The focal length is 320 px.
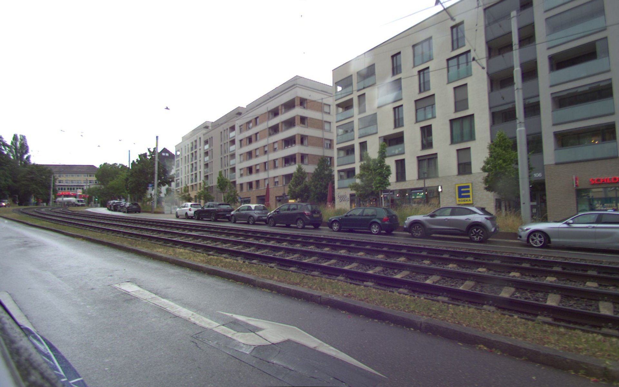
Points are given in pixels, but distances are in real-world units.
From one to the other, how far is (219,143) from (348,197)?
42.5 m

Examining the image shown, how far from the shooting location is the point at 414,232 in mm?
15397

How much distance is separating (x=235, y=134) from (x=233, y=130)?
150 inches

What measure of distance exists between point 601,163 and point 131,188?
5314 centimetres

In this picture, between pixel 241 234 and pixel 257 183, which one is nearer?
pixel 241 234

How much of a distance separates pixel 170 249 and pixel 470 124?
28151 millimetres

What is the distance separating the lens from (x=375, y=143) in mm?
37147

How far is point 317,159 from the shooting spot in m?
51.5

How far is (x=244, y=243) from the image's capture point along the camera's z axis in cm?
1104

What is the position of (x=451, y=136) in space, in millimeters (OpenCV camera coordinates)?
(13809, -5104, 30246)

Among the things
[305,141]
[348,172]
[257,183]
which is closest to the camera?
[348,172]

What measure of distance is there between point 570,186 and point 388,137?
56.7 ft

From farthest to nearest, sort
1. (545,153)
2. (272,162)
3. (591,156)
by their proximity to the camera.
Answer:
(272,162), (545,153), (591,156)

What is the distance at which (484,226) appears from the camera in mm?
13528

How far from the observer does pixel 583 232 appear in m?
11.4

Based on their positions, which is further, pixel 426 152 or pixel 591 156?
pixel 426 152

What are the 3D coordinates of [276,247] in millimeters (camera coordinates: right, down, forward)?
(-954, 1817, 10846)

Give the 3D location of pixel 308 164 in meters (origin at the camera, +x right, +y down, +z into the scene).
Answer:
(0.53, -4.27, 50.38)

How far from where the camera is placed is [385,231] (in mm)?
16444

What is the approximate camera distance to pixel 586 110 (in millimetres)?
22355

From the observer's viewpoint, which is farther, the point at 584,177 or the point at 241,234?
the point at 584,177

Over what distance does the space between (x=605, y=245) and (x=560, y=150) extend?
619 inches

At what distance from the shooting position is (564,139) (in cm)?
2523
